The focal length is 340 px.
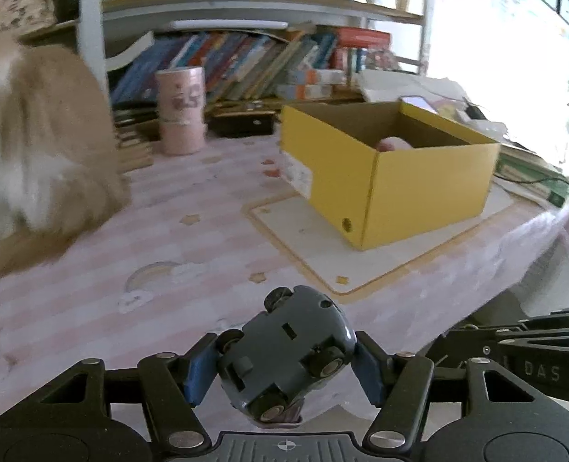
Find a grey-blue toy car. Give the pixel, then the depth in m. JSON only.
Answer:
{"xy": [287, 353], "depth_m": 0.122}

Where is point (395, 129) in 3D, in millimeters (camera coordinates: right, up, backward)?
(199, 186, -584)

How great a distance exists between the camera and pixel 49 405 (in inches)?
2.35

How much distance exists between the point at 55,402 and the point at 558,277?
110.5 cm

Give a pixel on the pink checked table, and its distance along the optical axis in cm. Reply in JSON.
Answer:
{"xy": [195, 261], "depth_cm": 36.4}

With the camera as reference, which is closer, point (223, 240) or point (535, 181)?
point (223, 240)

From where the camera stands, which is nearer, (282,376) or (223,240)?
(282,376)

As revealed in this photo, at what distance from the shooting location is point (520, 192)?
54.6 centimetres

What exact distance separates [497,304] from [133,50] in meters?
1.330

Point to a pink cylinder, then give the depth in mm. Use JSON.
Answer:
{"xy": [181, 109], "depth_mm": 585}

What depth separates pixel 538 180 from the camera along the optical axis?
1.838ft

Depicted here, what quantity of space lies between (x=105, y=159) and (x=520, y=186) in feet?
2.382

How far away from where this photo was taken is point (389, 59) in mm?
972

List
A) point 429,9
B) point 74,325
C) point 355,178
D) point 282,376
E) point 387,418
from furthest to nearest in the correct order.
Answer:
point 429,9, point 355,178, point 74,325, point 282,376, point 387,418

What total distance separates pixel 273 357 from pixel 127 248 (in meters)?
0.317

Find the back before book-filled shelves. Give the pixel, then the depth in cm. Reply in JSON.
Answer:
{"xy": [264, 59], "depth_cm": 83.3}

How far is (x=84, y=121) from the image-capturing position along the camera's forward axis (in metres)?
0.374

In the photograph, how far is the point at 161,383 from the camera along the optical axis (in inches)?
3.13

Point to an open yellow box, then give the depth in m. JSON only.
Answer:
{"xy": [425, 188], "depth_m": 0.372}

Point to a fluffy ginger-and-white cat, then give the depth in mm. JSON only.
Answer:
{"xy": [34, 146], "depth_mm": 322}

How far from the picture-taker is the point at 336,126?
0.529 m

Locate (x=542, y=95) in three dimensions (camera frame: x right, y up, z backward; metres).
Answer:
(1.938, 1.079, -1.920)

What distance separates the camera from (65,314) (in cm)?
28.9
